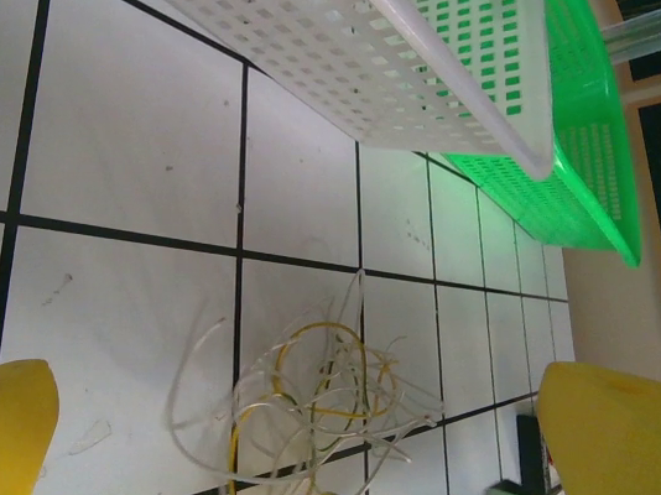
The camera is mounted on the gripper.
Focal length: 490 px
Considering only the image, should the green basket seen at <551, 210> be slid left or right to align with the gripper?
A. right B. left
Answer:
B. left
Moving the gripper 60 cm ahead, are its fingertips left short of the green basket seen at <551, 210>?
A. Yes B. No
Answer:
B. No
